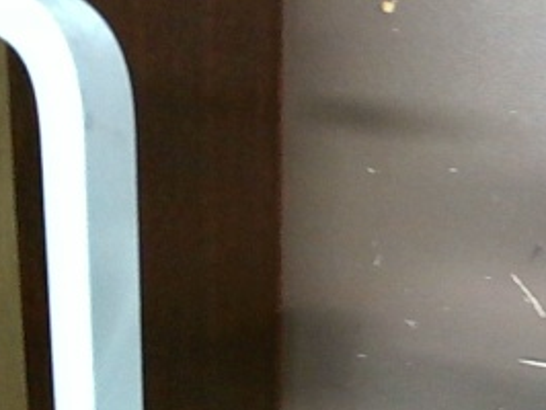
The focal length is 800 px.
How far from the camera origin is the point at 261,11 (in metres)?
0.250

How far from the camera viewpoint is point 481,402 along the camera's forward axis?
263mm

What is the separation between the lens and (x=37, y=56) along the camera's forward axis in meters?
0.121

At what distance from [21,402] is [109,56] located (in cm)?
7.8

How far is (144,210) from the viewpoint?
0.196 metres

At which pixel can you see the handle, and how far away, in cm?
(101,283), 12.5 cm

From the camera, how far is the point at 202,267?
0.227 m

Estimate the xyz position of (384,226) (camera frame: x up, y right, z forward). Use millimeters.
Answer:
(-7, 38, 265)

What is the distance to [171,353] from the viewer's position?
0.701 feet

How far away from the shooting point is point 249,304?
263 mm

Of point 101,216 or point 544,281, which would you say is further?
point 544,281

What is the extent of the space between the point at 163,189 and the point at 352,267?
0.305ft

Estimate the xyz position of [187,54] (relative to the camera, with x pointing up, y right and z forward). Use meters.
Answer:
(0.039, -0.021, 0.208)

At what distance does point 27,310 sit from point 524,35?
156 millimetres

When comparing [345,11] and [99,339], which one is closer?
[99,339]

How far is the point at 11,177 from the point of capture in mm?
160

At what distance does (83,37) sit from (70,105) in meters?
0.011
